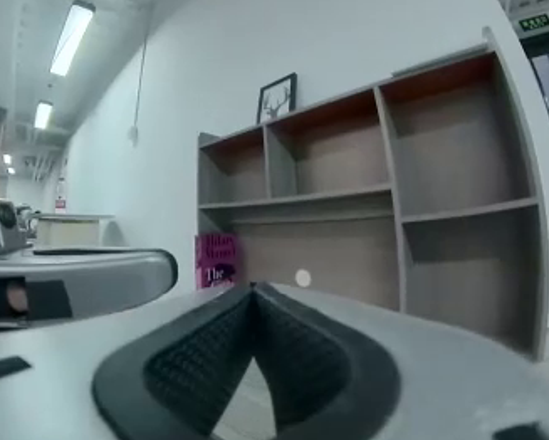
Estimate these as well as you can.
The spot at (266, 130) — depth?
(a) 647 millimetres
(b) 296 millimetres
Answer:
(a)
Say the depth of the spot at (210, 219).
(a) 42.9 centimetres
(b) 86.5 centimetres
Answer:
(b)
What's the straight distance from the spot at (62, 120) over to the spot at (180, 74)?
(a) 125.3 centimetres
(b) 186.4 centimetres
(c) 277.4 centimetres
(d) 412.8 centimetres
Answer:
(d)
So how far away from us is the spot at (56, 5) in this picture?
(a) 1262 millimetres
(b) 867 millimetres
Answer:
(a)
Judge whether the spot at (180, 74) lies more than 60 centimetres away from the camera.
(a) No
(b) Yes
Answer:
(b)
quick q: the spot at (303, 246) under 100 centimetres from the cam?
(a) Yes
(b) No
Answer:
(a)
